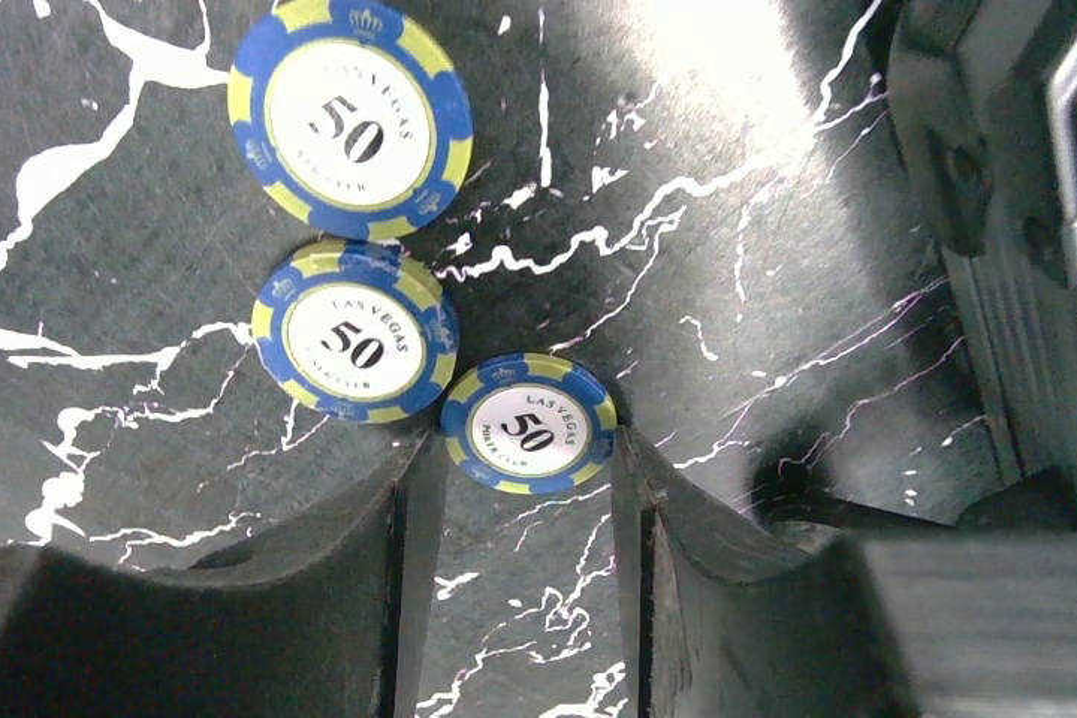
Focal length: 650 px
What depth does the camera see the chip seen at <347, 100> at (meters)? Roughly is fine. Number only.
0.10
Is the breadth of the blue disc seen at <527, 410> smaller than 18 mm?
No
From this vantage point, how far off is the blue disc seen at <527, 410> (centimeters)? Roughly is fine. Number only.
14
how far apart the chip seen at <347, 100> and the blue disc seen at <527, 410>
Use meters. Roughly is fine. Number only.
0.07
